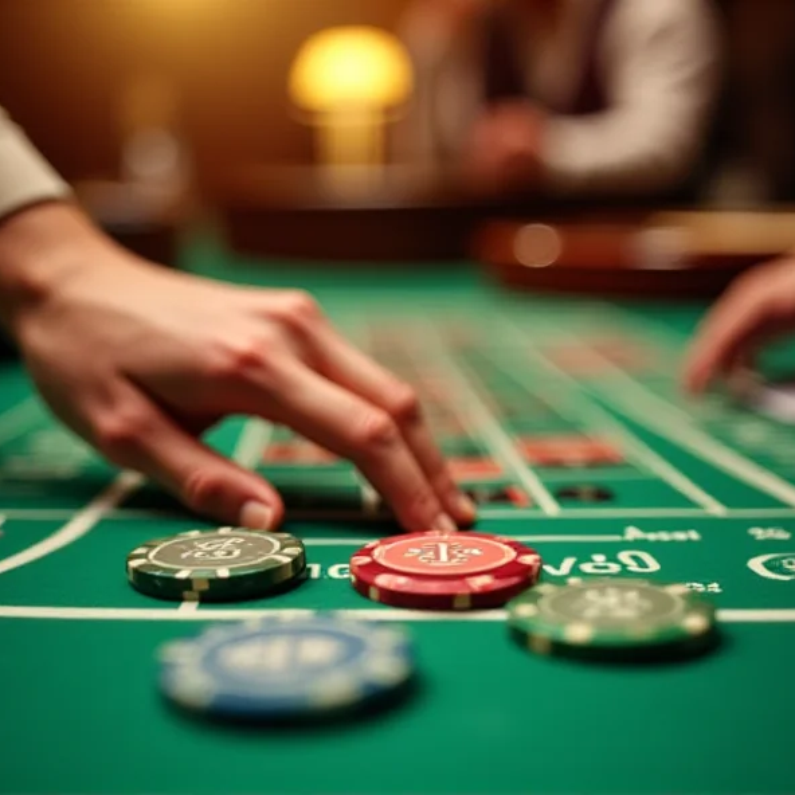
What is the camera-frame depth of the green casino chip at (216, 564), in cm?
24.6
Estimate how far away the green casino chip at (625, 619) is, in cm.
21.3
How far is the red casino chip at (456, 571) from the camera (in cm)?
24.2
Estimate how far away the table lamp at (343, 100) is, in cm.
204.0
